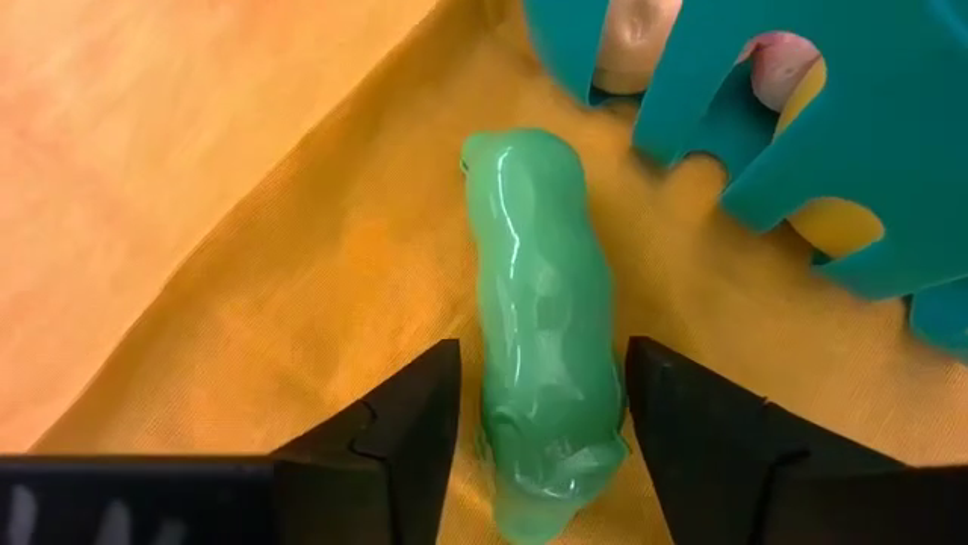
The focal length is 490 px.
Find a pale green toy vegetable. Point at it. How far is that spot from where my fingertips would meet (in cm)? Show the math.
Where the fingertips would meet: at (533, 364), depth ≈ 11.0 cm
Pale green toy vegetable: at (552, 401), depth ≈ 9.0 cm
Forward = object depth − fingertip depth = 9.0 − 11.0 = -2.0 cm
Right of the fingertips ≈ 0.2 cm
Down from the fingertips ≈ 0.3 cm
Distance = √(forward² + right² + down²) = √((-2.0)² + 0.2² + 0.3²) = 2.0 cm
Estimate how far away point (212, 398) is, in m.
0.112
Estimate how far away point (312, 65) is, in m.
0.149
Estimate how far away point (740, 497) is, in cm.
5.9
